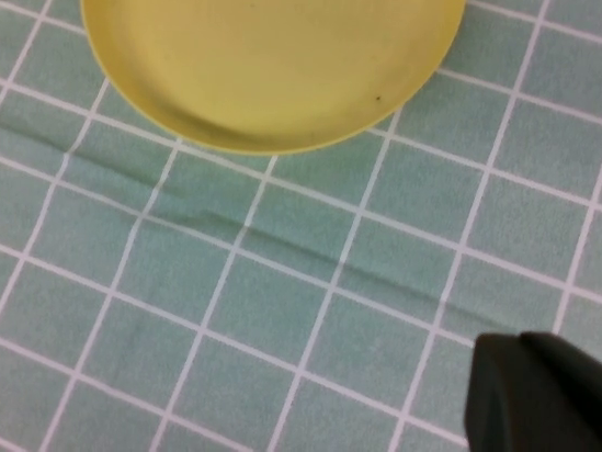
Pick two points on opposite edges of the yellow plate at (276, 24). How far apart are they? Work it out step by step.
True span ≈ 17.9 cm
Opposite edges: (89, 40), (453, 40)
Span in the image = 453 - 89 = 364 px
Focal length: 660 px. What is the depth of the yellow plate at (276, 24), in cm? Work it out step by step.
Distance from the camera = focal length · true span / span in the image = 660 · 17.9 / 364 = 32.5 cm
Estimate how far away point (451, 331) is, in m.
0.308
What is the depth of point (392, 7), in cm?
34.1
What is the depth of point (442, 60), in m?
0.337
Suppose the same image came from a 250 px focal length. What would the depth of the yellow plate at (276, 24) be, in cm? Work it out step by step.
Distance from the camera = focal length · true span / span in the image = 250 · 17.9 / 364 = 12.3 cm
